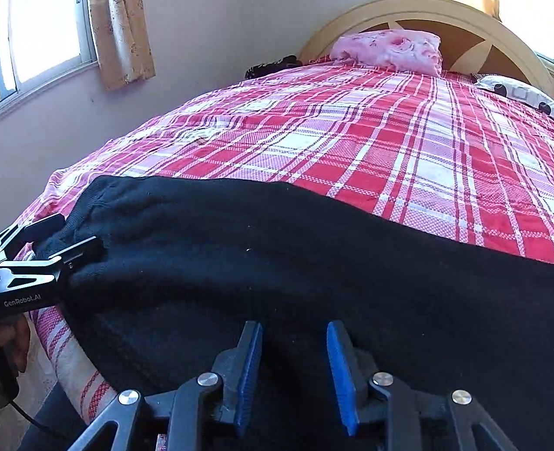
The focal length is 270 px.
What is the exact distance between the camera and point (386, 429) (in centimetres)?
4.8

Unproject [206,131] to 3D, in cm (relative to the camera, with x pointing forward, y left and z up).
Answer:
(39.0, 10.9, 14.7)

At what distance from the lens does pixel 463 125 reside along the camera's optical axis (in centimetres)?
36.3

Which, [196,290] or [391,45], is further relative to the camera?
[391,45]

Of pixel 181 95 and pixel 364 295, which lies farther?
pixel 181 95

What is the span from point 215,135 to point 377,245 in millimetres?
303

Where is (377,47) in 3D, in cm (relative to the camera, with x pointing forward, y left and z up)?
(99.0, -44.6, 85.0)

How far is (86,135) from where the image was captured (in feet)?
3.400

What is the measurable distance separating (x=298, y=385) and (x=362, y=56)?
1336 millimetres

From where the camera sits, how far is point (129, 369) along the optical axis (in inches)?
4.39

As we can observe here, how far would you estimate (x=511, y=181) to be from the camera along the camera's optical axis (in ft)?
0.712

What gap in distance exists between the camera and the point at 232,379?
0.073 metres

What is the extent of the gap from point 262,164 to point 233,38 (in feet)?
6.558

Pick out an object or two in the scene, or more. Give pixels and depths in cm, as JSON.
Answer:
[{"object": "pants", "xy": [333, 272], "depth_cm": 13.4}, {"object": "red-and-white plaid sheet", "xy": [420, 141], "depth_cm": 29.7}]

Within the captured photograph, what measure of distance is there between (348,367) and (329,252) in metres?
0.074

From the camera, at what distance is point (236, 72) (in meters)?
1.819

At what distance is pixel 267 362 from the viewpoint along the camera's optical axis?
10.7 cm

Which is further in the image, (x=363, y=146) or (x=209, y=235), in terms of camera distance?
(x=363, y=146)
